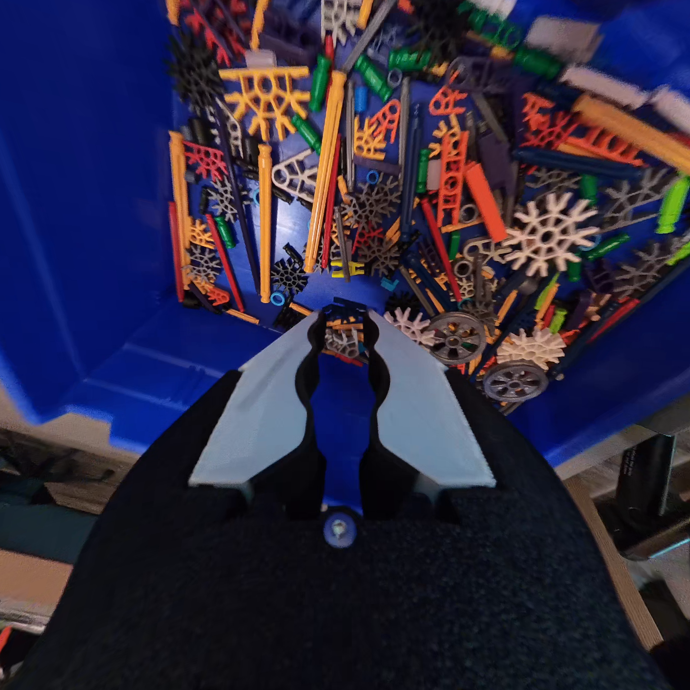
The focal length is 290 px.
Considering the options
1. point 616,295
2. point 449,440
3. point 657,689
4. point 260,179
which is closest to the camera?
point 657,689

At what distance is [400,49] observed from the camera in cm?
10.9

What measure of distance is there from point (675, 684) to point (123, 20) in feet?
1.714

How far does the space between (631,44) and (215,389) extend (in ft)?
0.595

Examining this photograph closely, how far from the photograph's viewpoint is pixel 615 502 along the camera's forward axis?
10.70 inches

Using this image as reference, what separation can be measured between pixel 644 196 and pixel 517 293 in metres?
0.064

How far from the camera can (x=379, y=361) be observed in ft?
0.329

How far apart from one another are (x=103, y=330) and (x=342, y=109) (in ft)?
0.509

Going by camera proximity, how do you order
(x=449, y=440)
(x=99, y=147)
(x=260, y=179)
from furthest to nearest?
(x=260, y=179), (x=99, y=147), (x=449, y=440)

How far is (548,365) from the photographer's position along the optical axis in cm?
19.5

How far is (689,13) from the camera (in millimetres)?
87

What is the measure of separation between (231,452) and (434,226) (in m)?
0.134

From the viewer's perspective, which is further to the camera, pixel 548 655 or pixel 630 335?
pixel 630 335

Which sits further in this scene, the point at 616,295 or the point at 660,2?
the point at 616,295

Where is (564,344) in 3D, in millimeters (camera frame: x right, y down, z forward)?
(136, -1, 179)

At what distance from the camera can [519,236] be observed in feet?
0.467

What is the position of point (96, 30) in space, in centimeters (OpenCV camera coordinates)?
(-7.9, -10.1, 9.2)

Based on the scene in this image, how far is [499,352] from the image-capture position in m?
0.191

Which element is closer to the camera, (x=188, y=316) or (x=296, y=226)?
(x=296, y=226)

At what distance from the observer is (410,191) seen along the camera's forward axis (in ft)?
0.448

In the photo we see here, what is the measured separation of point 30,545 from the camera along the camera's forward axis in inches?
12.22

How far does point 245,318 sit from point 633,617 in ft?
2.110

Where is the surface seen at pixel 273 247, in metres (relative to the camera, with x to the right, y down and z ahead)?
(-0.042, -0.058, 0.171)
